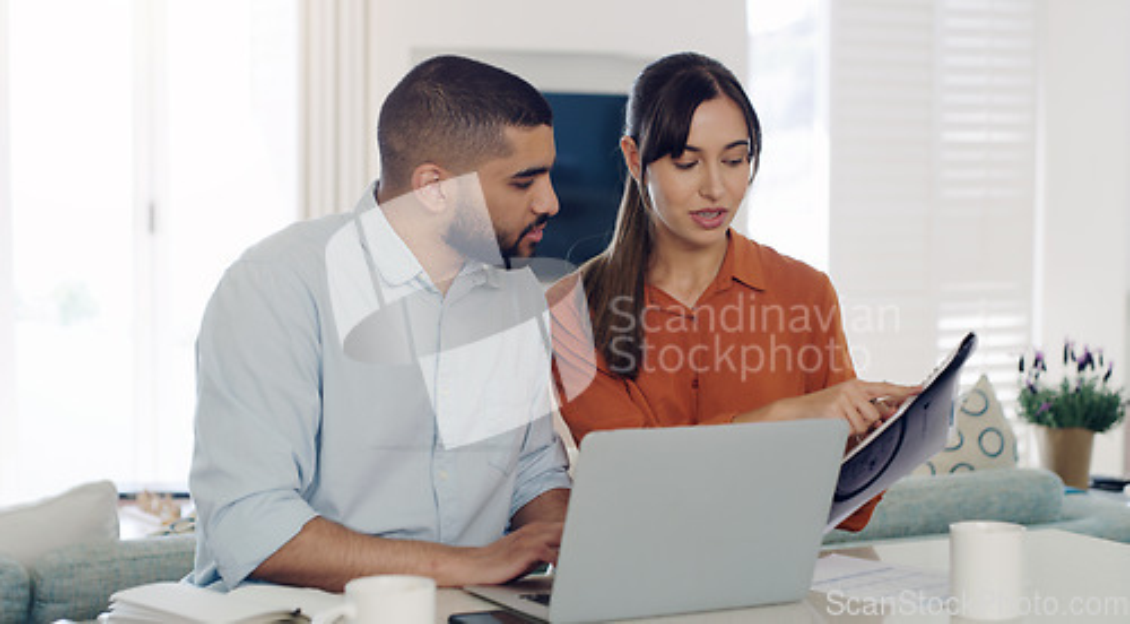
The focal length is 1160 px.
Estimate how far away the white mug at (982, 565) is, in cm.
110.6
